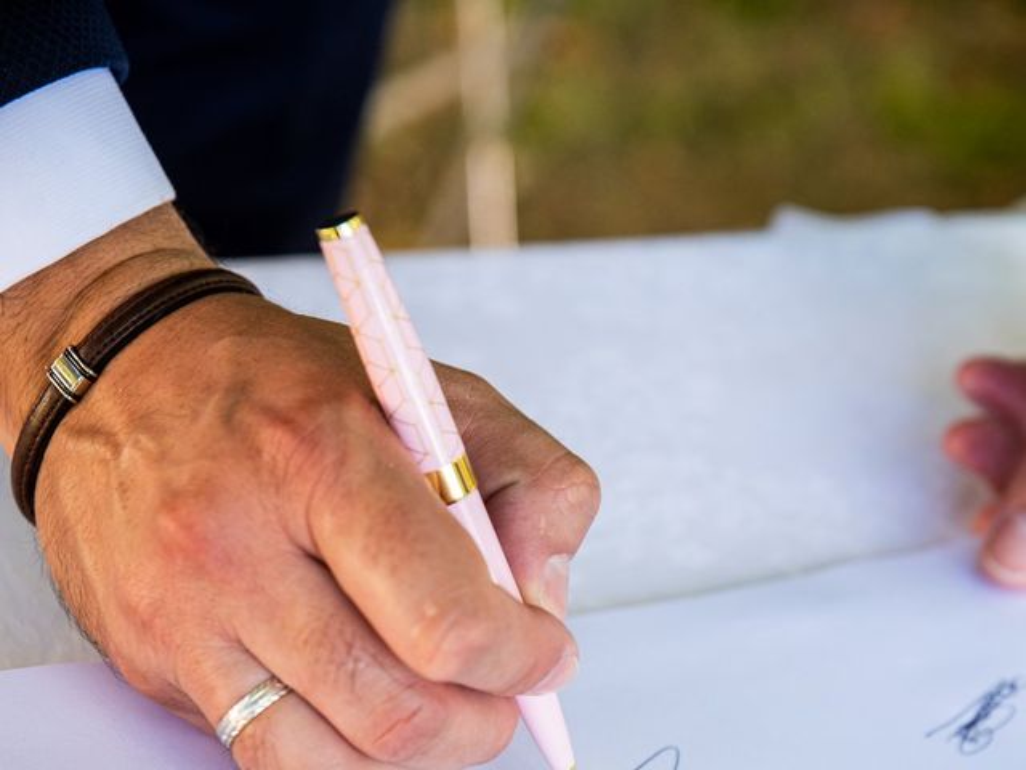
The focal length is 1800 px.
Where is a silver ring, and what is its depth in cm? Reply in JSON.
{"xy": [250, 709], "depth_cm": 39.8}
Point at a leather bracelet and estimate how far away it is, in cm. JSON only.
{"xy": [98, 358], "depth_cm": 42.6}
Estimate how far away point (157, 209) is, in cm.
46.7
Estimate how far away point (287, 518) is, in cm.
38.7
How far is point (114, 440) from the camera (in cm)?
41.5
